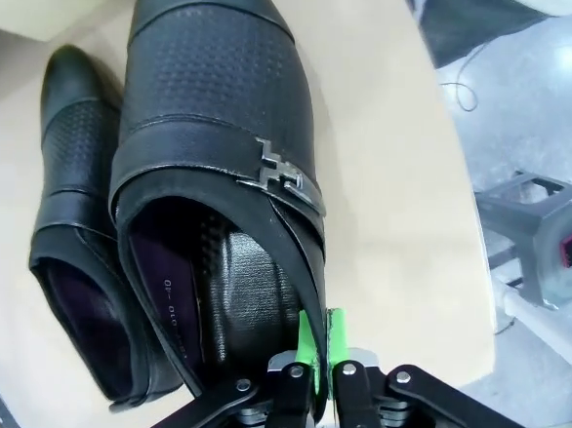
Operator: Report the depth value at the held shoe at (x=219, y=125).
Robot: That's 10.4 cm.
Operator: Report the depth value at the spot at pixel (x=479, y=320).
Robot: That's 20.8 cm.
Operator: Report the depth value at the spot at pixel (x=219, y=79).
Robot: That's 11.1 cm.
Operator: Report the depth value at the spot at pixel (x=399, y=204).
Robot: That's 21.1 cm.
Operator: Report the depth value at the spot at pixel (x=27, y=79).
Robot: That's 26.4 cm.
Operator: Report the depth value at the spot at pixel (x=329, y=256).
Robot: That's 22.6 cm.
Operator: Give me the range from the camera to the spot at pixel (x=294, y=106).
Robot: Close to 12.7 cm.
Operator: Depth to the spot at pixel (x=524, y=373), please.
Robot: The spot at pixel (x=524, y=373) sits about 101.6 cm away.
